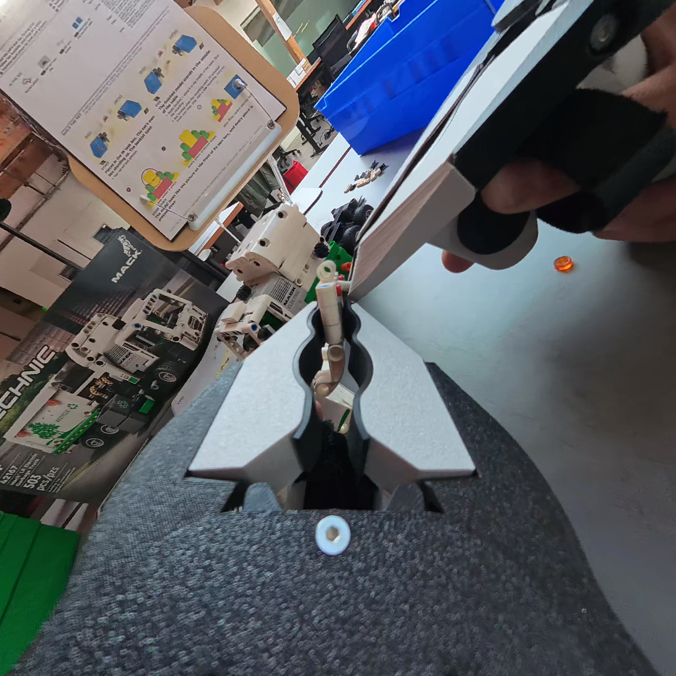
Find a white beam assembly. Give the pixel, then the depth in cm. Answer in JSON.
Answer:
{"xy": [330, 314], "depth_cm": 11.9}

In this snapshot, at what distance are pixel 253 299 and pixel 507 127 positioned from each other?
0.635 feet

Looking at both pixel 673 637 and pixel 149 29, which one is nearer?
pixel 673 637

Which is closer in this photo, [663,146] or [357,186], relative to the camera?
[663,146]

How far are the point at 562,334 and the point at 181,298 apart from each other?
46.5 centimetres

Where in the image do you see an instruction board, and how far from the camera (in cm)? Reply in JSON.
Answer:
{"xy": [146, 102], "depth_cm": 44.7}

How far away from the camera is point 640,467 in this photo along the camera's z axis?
0.099 metres

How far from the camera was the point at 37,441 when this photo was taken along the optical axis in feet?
1.194

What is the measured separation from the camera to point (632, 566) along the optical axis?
89 millimetres

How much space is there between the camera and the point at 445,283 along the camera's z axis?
0.678ft

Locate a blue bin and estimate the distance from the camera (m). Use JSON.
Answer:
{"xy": [402, 80], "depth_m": 0.343}

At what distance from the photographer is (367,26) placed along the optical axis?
2.311 metres

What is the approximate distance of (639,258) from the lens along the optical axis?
134mm

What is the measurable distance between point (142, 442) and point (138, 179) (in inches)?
16.31

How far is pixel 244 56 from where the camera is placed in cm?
44.8

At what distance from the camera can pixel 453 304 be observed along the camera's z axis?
19.1cm

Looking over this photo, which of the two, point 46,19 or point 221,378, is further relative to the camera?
point 46,19

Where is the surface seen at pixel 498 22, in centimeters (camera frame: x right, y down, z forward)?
(5.9, -11.7, 10.5)

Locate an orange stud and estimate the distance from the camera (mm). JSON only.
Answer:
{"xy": [563, 264], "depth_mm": 154}

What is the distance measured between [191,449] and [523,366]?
0.484 ft

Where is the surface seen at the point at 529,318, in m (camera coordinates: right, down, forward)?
(0.103, -0.011, 0.153)
